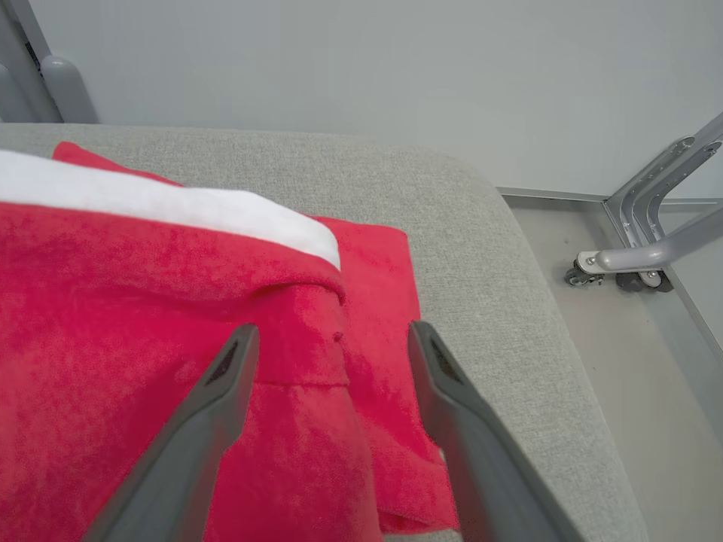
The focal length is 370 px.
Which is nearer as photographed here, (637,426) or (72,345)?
(72,345)

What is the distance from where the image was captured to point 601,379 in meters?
0.632

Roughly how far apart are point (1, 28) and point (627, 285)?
1014mm

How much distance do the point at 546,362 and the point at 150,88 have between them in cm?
52.5

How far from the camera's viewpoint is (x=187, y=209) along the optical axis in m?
0.094

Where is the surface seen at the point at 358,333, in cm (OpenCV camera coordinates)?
(-0.1, 2.5, 15.1)

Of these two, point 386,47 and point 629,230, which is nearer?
point 386,47

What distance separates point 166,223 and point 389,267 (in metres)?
0.114

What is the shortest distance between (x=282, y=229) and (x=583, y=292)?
0.742 meters

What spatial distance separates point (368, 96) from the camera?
53.9 cm

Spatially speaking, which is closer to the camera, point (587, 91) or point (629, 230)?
point (587, 91)

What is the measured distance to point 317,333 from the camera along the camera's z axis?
0.347 ft

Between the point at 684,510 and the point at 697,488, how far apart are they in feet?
0.156

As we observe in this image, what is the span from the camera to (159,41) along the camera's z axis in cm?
41.8

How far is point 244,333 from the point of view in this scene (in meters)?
0.096

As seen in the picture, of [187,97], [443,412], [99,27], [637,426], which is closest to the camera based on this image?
[443,412]

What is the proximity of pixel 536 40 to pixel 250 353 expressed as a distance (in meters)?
0.582

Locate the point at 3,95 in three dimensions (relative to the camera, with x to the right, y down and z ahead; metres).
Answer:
(-0.412, -0.204, 0.395)

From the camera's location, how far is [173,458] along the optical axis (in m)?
0.061

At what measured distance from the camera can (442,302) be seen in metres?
0.216

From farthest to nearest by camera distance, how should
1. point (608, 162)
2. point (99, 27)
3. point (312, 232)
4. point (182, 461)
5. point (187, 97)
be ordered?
point (608, 162)
point (187, 97)
point (99, 27)
point (312, 232)
point (182, 461)

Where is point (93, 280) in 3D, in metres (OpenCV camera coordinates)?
(-0.069, 0.002, 0.089)

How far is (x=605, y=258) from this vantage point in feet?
2.180
